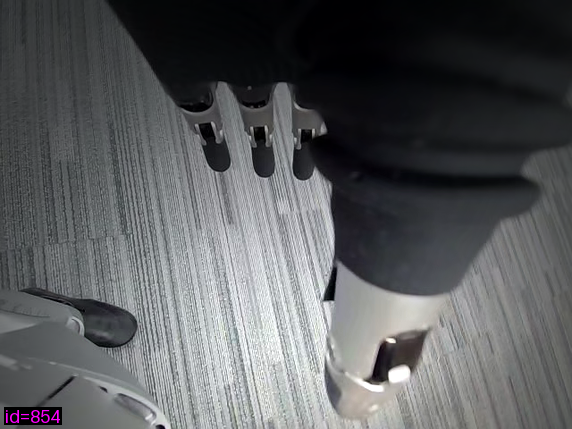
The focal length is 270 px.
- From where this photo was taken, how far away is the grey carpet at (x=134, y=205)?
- 527 mm.
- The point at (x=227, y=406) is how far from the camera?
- 519 mm.
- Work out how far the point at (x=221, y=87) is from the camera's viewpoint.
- 663 mm.
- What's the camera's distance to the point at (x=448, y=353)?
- 774 mm.
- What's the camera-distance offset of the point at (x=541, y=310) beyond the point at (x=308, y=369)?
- 404 mm.
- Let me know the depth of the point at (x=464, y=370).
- 782 mm.
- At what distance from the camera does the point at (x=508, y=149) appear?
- 41 mm.
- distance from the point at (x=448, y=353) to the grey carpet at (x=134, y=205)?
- 887 mm.
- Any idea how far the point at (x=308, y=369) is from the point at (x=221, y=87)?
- 692 mm.
